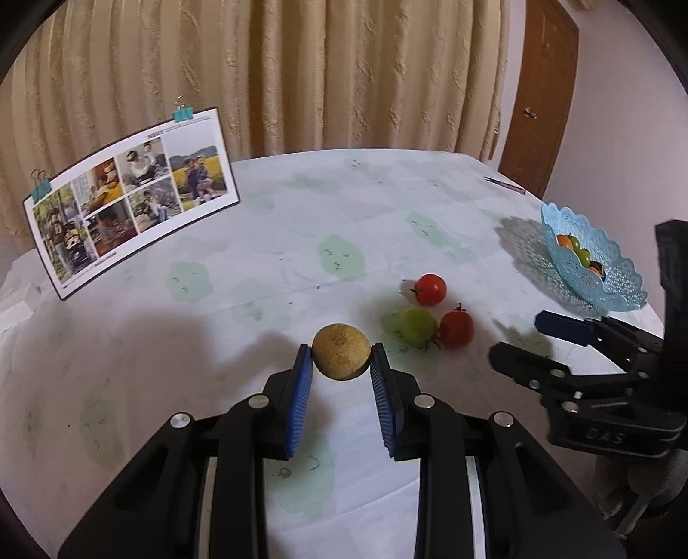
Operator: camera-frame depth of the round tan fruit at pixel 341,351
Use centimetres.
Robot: 11.1 cm
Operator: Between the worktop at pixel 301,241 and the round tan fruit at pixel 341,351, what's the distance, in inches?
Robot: 7.4 in
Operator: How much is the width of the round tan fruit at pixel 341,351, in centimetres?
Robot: 2.6 cm
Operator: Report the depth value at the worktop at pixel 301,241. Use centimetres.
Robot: 27.9 cm
